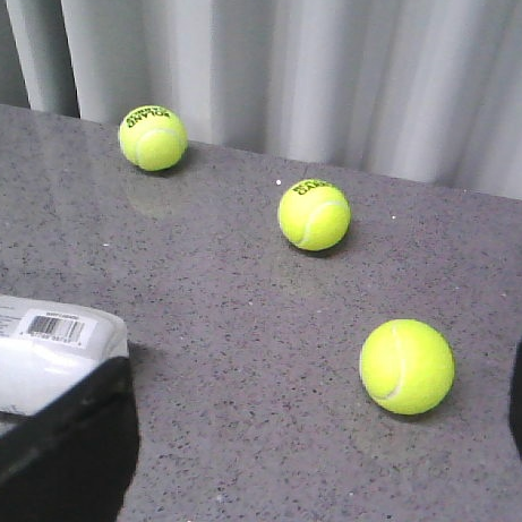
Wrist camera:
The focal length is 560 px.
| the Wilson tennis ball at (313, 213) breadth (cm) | 6.7 |
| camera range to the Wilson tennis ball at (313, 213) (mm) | 503 |
